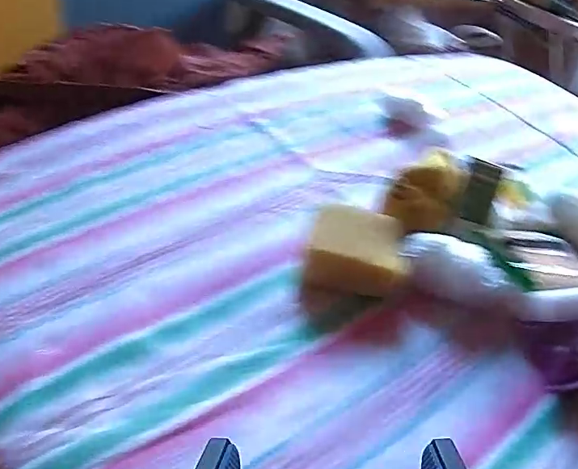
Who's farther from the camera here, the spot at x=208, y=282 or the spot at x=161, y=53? the spot at x=161, y=53
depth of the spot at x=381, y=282 about 29.9 centimeters
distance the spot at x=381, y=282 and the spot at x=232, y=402 about 11.5 centimeters
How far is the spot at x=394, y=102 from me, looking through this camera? about 51.3 centimeters
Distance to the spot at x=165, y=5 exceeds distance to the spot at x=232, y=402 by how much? about 70.2 centimeters
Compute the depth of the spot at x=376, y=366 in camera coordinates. about 27.6 centimeters
